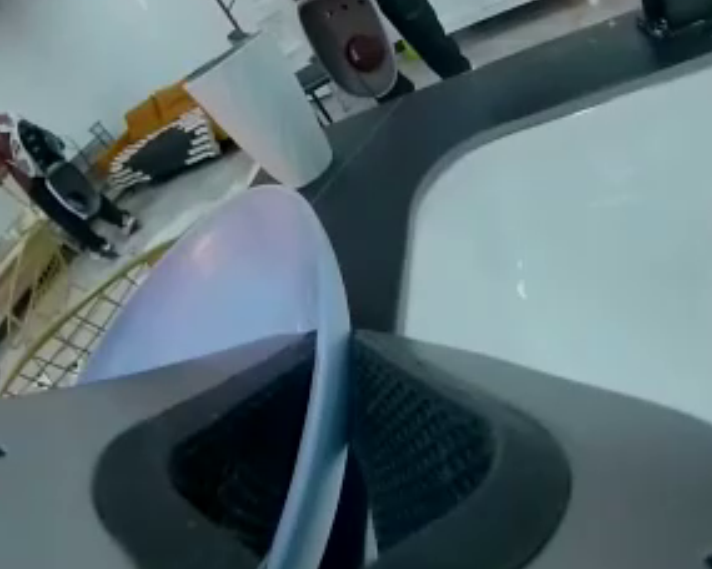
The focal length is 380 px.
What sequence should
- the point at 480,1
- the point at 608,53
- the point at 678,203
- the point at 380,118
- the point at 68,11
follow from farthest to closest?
the point at 68,11, the point at 480,1, the point at 380,118, the point at 608,53, the point at 678,203

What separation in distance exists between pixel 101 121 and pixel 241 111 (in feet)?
14.541

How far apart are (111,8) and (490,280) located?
384.7 centimetres

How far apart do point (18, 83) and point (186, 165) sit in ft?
7.553

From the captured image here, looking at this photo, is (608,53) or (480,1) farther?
(480,1)

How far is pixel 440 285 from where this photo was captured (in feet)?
0.660

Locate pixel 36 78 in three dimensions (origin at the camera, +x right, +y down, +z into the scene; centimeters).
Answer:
(-348.9, -191.4, 287.6)

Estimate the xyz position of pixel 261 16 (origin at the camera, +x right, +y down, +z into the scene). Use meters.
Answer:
(-0.646, -1.725, 2.005)

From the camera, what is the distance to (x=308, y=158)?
0.295 metres

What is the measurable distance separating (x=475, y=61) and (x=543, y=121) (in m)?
1.973

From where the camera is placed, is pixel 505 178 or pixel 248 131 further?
pixel 248 131

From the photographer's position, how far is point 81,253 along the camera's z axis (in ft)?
9.899

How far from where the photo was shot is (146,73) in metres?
2.849

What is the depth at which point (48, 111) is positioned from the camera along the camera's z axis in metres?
3.087

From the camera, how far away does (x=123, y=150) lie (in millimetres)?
3211

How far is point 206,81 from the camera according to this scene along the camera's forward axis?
0.743 ft

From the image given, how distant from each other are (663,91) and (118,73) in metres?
4.124

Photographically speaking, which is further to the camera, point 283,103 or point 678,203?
point 283,103

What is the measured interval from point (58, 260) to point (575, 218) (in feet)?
12.474

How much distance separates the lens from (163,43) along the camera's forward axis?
2576 mm

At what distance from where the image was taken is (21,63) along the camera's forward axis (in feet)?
8.854

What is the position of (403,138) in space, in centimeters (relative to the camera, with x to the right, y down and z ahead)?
(3.8, -11.2, 27.8)

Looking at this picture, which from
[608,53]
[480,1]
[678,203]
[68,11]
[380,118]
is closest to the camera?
[678,203]
